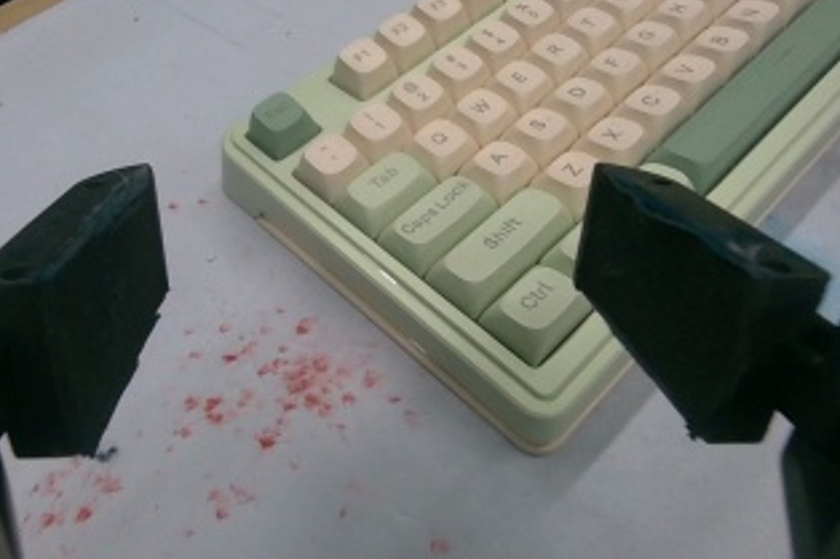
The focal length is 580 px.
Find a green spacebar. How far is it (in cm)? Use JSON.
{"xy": [726, 127], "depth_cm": 16.4}
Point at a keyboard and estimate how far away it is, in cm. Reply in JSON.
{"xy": [667, 44], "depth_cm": 19.0}
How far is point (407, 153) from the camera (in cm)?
18.1
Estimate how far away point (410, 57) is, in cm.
20.6
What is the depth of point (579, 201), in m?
0.158
